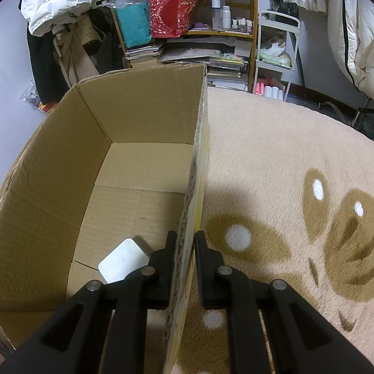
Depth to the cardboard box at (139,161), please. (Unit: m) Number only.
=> 0.22
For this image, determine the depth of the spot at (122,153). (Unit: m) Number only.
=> 0.22
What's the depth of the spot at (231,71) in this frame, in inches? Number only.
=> 31
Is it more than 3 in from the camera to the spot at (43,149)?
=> Yes
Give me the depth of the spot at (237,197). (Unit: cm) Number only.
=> 19
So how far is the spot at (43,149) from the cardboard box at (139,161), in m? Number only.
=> 0.12
